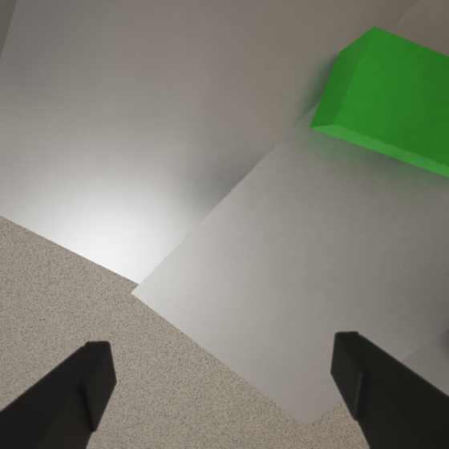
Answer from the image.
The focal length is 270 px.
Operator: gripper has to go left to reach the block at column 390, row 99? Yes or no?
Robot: no
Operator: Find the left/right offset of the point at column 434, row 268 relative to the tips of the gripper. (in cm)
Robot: right by 17.7
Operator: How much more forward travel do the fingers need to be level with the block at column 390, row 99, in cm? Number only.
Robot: 7.2
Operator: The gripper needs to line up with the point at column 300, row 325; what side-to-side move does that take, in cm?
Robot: right by 7.1
